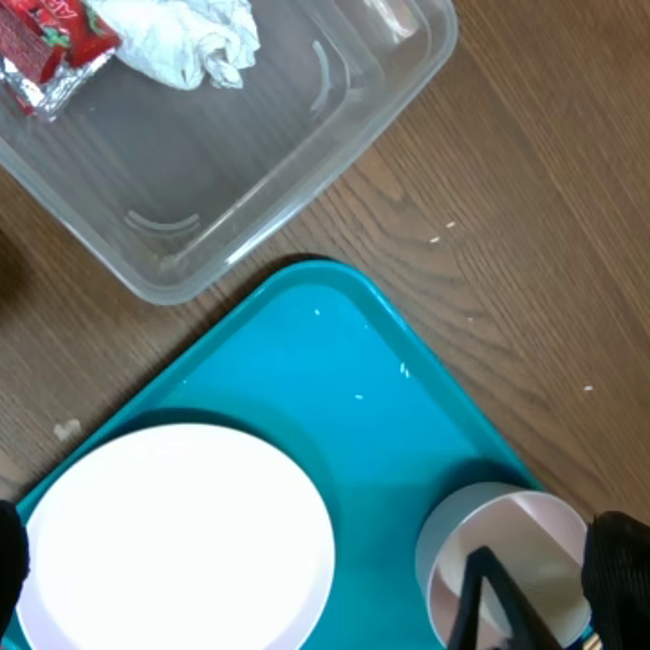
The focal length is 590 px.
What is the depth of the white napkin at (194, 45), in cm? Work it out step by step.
Physical span ≈ 6.5 cm
Opposite edges: (123, 45), (259, 45)
Span in the image = 259 - 123 = 136 px
Depth = focal length · physical span / span in the image = 590 · 6.5 / 136 = 28.2 cm
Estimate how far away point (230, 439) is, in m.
0.350
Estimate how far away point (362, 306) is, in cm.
36.3
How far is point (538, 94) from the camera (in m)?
0.378
